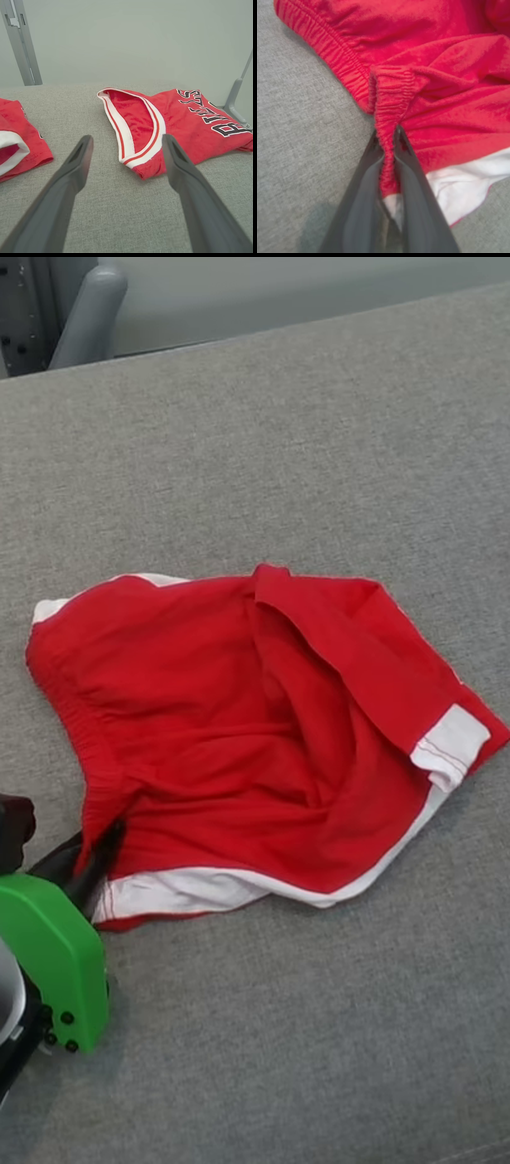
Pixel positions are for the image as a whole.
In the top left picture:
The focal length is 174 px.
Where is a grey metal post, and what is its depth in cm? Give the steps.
Pixel: (19, 41)
Opposite edges: (11, 44), (31, 39)
Apparent size = √((31 - 11)² + (44 - 39)²) = 21 px
Physical size ≈ 7.6 cm
Distance from the camera = focal length × physical size / apparent size = 174 × 7.6 / 21 = 63.0 cm
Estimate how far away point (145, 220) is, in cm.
17.6
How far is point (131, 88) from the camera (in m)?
0.428
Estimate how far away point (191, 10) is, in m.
0.656
